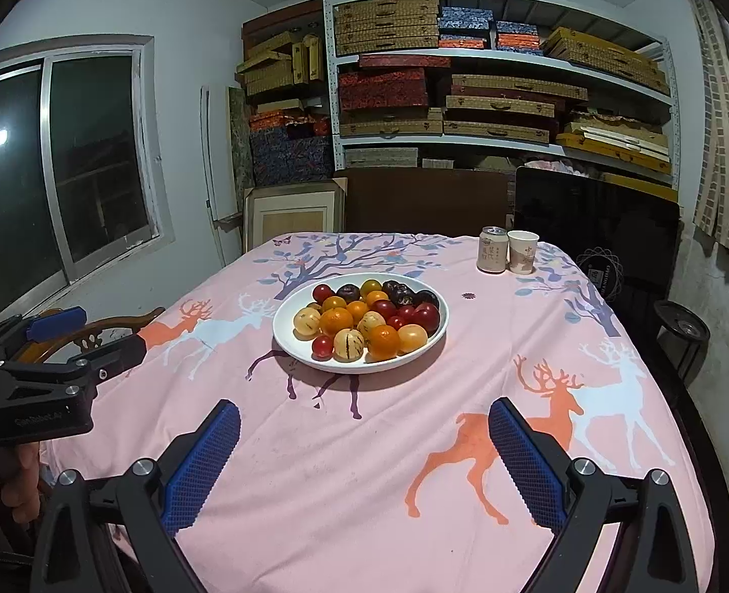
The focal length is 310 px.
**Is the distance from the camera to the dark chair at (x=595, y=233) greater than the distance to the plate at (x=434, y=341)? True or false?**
True.

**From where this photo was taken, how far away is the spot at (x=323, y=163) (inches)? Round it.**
The camera is 66 in from the spot at (x=323, y=163).

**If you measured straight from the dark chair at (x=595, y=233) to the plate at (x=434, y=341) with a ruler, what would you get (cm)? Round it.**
Approximately 135 cm.

